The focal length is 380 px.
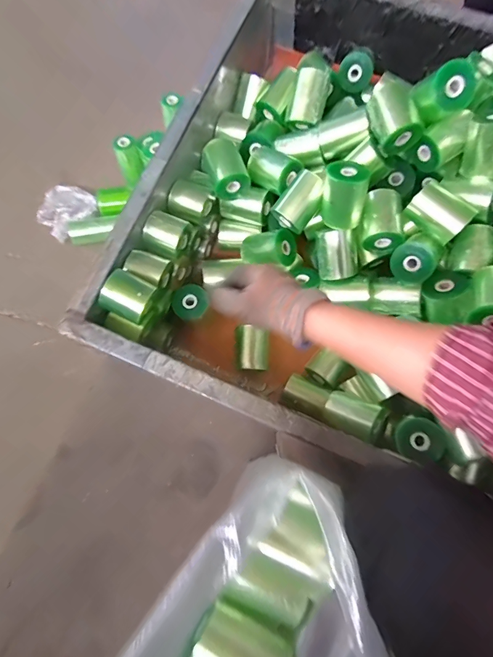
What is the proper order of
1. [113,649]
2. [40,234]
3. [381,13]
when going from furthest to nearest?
[40,234], [381,13], [113,649]

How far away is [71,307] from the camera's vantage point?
55.4cm

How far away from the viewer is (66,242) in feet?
2.69

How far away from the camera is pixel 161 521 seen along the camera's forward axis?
0.64 meters

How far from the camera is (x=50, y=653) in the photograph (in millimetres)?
564

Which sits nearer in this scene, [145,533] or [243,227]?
[145,533]

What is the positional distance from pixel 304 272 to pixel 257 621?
508 millimetres

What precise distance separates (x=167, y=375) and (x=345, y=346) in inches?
11.12

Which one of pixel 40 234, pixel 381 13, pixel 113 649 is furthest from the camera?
pixel 40 234

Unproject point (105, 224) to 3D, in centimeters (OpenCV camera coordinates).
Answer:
(-29.5, -21.7, 78.8)

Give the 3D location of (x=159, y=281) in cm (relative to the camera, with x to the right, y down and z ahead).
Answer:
(-13.9, -7.4, 60.0)

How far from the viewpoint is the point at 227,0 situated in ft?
3.88

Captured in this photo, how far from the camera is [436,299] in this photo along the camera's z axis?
1.972 feet

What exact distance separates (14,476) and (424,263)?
2.542 ft

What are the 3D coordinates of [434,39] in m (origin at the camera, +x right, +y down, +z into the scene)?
(0.348, -0.536, 0.699)

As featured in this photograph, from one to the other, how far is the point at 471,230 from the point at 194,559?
61.6cm

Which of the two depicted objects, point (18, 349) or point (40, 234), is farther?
point (40, 234)

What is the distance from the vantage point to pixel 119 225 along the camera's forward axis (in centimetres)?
58.0

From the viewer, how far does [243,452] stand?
2.225 ft

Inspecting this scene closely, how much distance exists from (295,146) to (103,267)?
414 mm

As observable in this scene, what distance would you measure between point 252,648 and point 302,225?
56.7cm

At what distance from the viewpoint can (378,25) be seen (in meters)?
0.72

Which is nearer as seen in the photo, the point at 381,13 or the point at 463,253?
the point at 463,253
